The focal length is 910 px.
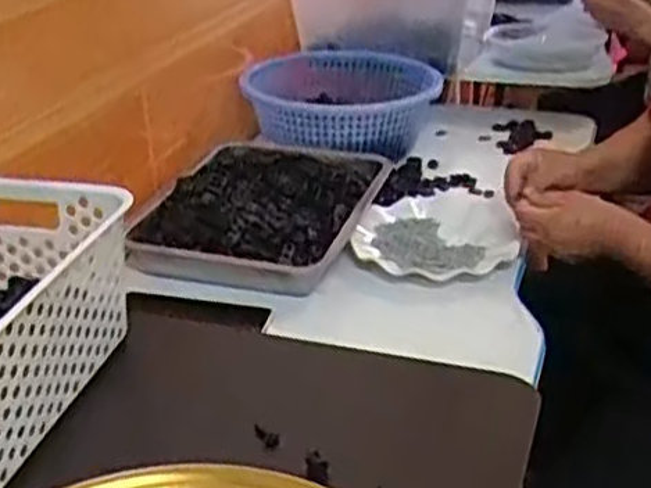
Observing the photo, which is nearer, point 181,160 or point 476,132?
point 181,160

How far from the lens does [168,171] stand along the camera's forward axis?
112.1 centimetres

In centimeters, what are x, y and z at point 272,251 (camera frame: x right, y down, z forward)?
(-5.6, 0.8, 96.5)

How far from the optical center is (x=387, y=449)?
2.307 ft

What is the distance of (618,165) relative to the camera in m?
1.099

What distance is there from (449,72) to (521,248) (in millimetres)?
718

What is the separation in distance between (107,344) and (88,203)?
0.348 feet

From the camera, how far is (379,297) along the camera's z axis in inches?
38.49

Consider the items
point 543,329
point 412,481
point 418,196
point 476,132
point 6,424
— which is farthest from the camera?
point 476,132

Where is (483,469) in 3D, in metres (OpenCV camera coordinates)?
(0.117, 0.167, 0.674)

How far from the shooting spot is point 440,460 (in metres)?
0.687

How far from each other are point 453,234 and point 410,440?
39.7 centimetres

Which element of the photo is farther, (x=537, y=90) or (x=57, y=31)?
(x=537, y=90)

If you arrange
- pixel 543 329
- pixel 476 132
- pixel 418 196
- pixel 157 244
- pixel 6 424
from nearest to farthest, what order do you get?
pixel 6 424
pixel 543 329
pixel 157 244
pixel 418 196
pixel 476 132

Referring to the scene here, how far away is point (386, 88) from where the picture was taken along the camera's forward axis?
4.579ft

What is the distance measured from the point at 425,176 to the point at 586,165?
255 mm

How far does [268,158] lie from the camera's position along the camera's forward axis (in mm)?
1159

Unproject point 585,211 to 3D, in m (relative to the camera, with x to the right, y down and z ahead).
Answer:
(0.262, -0.033, 0.919)

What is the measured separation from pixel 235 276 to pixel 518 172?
1.094 feet

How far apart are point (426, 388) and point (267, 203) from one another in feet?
1.557

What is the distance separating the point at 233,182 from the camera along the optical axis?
108.9cm

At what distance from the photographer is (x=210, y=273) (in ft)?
3.180

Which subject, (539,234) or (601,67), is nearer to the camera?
(539,234)
